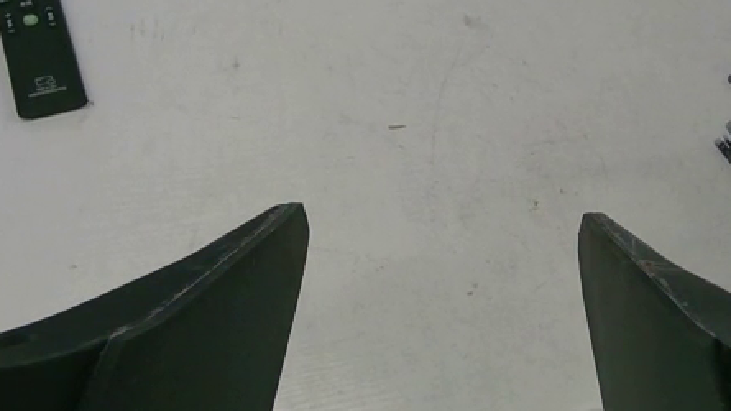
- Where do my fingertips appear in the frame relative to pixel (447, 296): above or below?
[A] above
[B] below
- A
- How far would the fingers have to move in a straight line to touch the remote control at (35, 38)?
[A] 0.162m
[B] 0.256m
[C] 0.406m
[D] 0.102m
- C
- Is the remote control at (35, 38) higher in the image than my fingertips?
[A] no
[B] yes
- B
